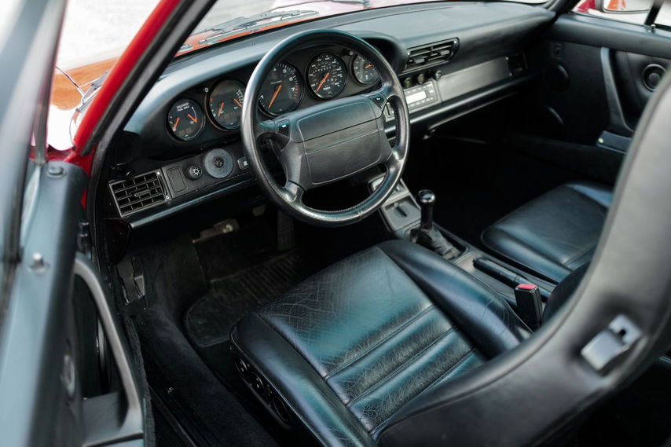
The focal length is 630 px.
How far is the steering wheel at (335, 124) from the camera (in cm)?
125.4
